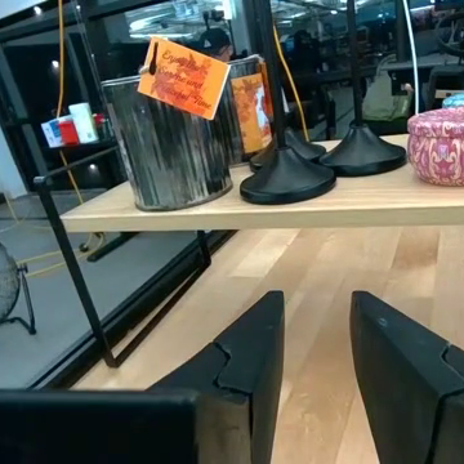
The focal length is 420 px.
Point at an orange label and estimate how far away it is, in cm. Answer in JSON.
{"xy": [183, 81], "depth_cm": 26.1}
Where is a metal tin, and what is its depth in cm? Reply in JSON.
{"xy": [174, 150], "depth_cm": 28.5}
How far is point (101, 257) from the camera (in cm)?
296.2
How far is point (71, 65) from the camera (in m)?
3.55
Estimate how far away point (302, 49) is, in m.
3.18
